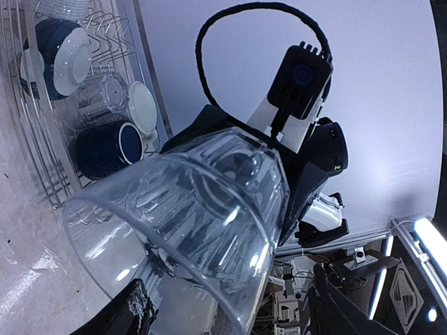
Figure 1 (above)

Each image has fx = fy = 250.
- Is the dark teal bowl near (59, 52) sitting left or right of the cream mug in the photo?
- Left
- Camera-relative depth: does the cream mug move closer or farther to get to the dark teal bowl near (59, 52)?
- Closer
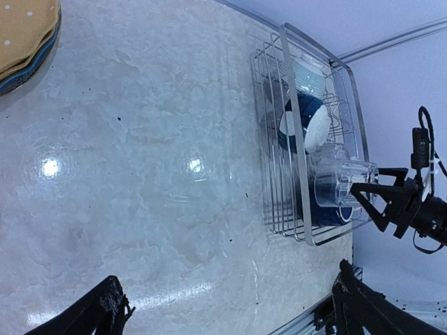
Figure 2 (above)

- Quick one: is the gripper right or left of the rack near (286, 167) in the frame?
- Left
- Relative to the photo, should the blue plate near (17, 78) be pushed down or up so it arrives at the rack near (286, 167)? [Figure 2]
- Down
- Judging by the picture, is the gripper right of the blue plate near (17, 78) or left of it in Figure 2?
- Right
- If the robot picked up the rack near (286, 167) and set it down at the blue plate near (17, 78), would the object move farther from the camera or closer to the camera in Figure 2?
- Closer
